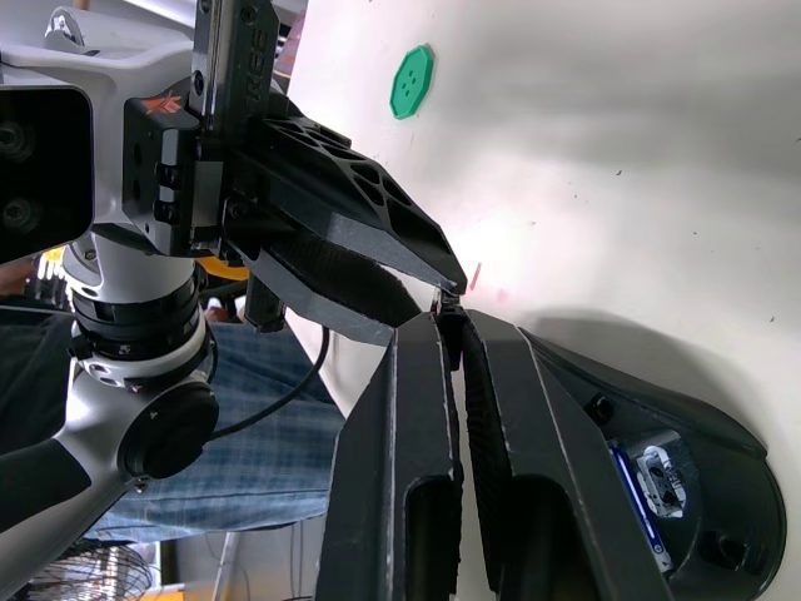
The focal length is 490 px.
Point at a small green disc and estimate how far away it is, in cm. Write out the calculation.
Position in the image: (413, 78)
Edge pixels: (395, 115), (428, 48)
Apparent size = sqrt((428 - 395)**2 + (115 - 48)**2) = 75 px
Physical size ~ 4.6 cm
Distance from the camera = focal length * physical size / apparent size = 490 * 4.6 / 75 = 30.1 cm
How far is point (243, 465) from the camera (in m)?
0.767
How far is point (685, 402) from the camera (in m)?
0.139
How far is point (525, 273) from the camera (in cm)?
21.0
